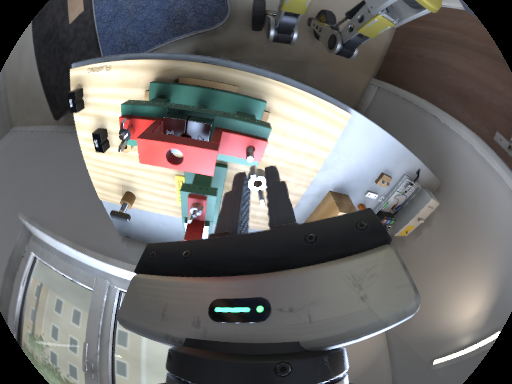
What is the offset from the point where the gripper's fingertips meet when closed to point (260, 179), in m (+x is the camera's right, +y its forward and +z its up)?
(0.003, -0.008, -0.001)

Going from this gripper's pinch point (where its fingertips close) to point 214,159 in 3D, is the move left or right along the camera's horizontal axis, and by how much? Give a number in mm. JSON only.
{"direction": "left", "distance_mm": 37}

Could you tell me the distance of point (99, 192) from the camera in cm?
32.6

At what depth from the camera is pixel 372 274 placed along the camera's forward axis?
3.8 cm

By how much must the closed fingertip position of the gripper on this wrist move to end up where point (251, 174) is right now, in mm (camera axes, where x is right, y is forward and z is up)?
(-5, -24, 1)

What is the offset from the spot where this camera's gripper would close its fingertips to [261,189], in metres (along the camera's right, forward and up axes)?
(0.004, 0.000, -0.010)

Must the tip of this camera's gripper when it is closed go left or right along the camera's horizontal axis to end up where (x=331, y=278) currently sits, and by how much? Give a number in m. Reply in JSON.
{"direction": "right", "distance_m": 0.021}

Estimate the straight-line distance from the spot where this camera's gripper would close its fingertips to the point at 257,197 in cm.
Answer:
22.4

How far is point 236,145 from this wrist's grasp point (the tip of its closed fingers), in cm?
5.2

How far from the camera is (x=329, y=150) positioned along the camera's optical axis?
0.977 feet

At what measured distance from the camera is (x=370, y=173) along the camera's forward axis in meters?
0.36

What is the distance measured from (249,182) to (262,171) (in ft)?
0.05

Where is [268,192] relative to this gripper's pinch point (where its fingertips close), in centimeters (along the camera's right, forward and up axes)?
(0.7, -4.0, -1.2)

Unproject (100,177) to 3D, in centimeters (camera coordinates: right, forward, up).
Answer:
(-38.3, 29.4, 3.6)

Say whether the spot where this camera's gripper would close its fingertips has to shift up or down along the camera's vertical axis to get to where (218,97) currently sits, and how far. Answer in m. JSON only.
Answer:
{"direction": "up", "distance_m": 0.122}

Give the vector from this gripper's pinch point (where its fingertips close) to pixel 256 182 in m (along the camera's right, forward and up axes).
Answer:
(-0.001, 0.003, -0.003)

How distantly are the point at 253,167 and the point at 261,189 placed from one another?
2.8 cm

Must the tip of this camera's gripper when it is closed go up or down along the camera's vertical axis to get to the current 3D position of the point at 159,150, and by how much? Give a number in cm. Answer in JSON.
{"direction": "up", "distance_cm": 2.4}

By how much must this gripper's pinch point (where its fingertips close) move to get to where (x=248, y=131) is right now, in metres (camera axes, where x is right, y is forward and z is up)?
(-0.009, 0.025, 0.054)
